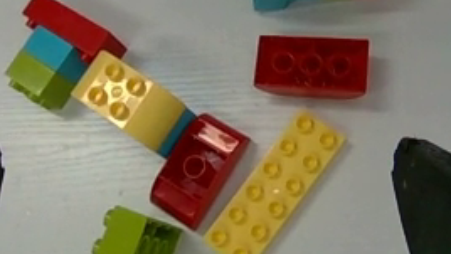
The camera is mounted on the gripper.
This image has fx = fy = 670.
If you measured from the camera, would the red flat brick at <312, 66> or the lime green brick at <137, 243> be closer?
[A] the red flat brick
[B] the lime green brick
B

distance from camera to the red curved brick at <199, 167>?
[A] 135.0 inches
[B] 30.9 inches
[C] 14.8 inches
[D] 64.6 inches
C

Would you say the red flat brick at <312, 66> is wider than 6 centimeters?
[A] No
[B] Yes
A

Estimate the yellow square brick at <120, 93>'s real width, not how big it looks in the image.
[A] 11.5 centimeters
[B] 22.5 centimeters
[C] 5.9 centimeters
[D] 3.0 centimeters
D

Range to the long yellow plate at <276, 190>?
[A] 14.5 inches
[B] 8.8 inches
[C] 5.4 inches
A

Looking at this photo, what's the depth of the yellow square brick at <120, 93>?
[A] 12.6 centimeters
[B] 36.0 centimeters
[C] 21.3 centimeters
B

